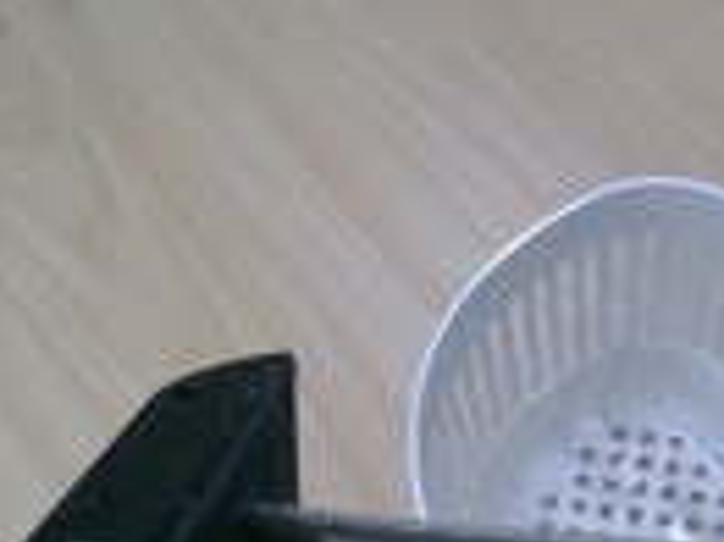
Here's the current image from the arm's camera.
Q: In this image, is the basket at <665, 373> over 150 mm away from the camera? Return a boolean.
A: true
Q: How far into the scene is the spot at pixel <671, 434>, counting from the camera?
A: Looks like 353 mm.
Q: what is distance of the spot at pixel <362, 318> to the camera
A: Roughly 397 mm.
